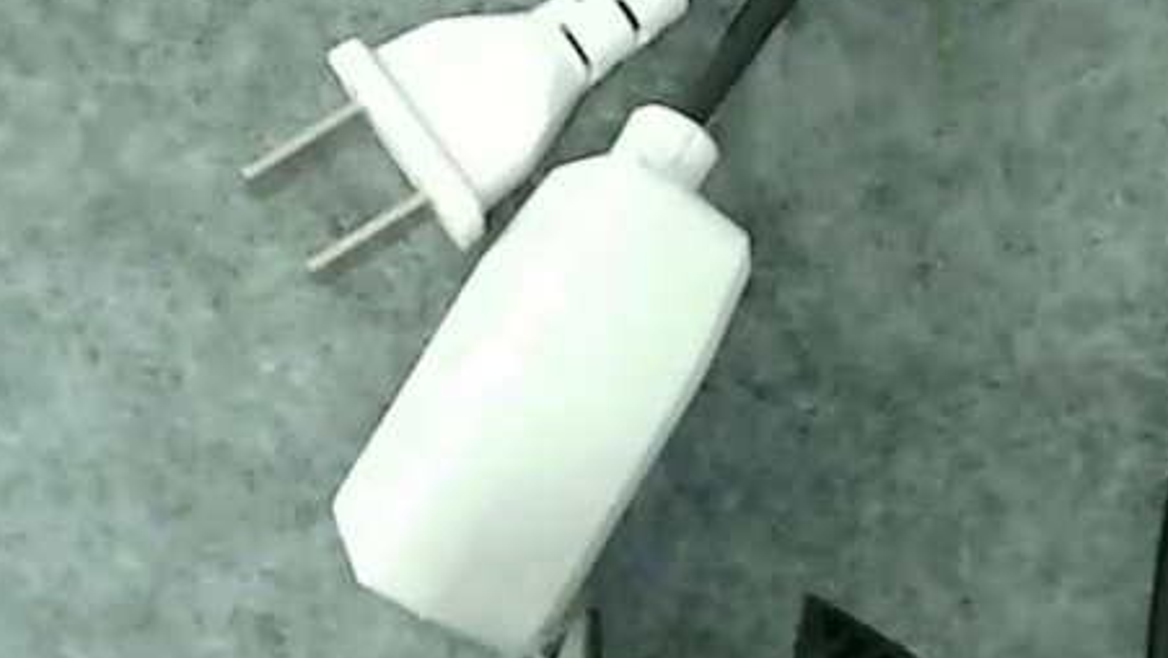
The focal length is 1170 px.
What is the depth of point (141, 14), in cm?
13.1
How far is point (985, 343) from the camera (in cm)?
14.6
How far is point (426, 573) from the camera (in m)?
0.11
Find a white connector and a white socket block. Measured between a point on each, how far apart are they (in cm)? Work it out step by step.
White connector: at (467, 99), depth ≈ 12.0 cm
White socket block: at (480, 503), depth ≈ 10.9 cm
Gap in the image plane ≈ 4.0 cm
Depth gap = 12.0 − 10.9 = 1.1 cm
Total distance = √(gap in the image plane² + depth gap²) = √(4.0² + 1.1²) = 4.1 cm
